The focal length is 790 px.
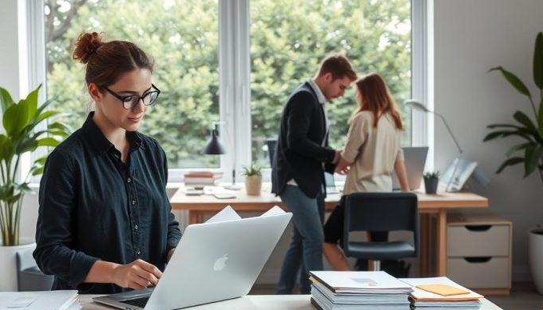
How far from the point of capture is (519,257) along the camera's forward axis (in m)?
5.77

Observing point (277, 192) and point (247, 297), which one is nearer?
point (247, 297)

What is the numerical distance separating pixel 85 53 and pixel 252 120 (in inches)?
141

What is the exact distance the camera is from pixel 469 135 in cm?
565

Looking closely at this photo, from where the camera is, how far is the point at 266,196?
5.10 m

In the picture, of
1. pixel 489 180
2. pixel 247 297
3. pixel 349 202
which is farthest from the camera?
pixel 489 180

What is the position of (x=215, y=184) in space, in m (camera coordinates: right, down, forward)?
(-0.40, 0.21, 5.56)

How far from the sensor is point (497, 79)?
5633 millimetres

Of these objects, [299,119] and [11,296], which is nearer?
[11,296]

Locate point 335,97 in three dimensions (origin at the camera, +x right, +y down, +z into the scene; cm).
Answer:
(37, -33, 459)

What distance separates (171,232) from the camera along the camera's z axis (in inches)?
96.5

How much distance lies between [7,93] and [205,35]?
1551 millimetres

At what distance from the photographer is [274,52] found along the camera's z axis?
19.1 feet

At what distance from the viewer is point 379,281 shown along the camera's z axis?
210cm

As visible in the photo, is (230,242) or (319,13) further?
(319,13)

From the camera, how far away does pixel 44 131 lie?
4.83 meters

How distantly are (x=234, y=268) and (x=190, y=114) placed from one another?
12.5 feet

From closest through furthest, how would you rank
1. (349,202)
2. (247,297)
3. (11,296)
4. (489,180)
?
(11,296) < (247,297) < (349,202) < (489,180)

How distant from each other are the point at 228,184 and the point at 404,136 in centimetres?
138

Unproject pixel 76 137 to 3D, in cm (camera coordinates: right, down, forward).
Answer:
(-55, -5, 222)

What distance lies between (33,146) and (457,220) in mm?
2791

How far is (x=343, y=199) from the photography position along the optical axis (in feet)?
15.0

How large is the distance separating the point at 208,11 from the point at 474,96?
6.56ft
